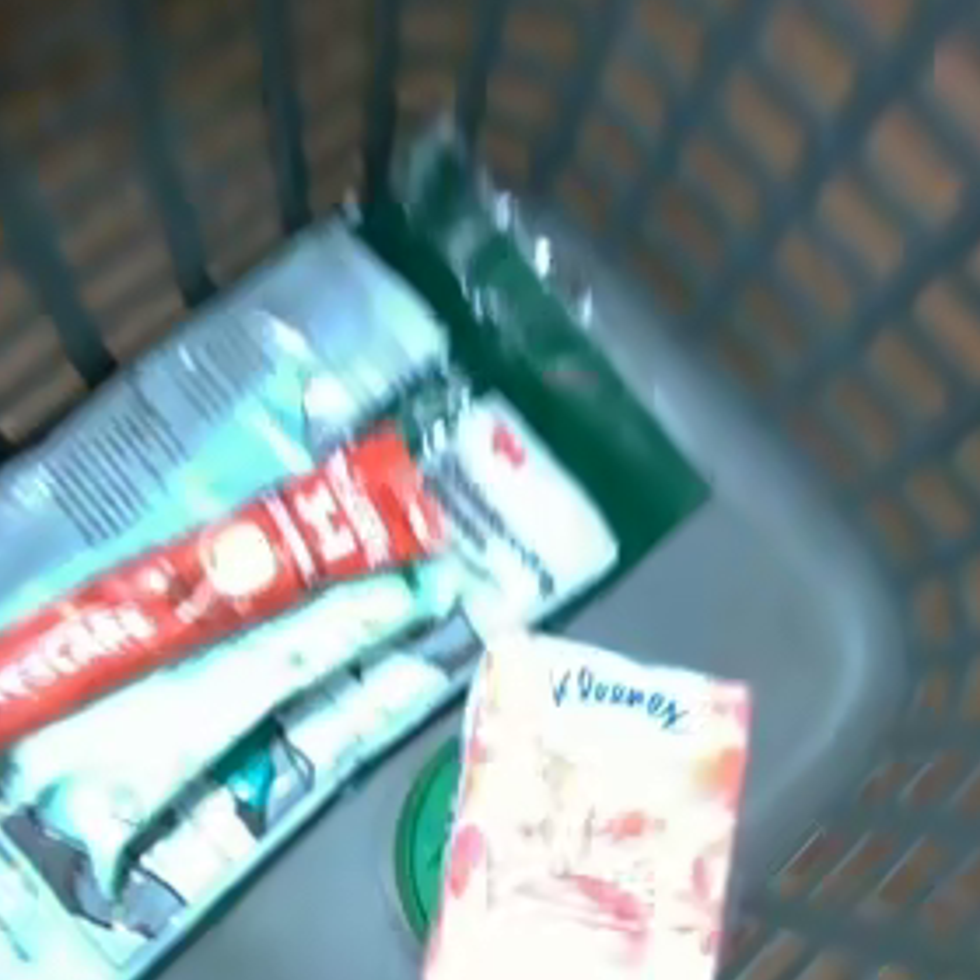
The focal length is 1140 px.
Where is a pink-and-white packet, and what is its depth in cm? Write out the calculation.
Location: (607, 736)
Edge pixels: (451, 823), (731, 869)
Span in pixels = √((731 - 451)² + (869 - 823)²) = 284 px
True span ≈ 5.5 cm
Depth = focal length · true span / span in pixels = 1140 · 5.5 / 284 = 22.1 cm
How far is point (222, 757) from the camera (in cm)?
30.0
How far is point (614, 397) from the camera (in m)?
0.34
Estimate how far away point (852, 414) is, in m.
0.31
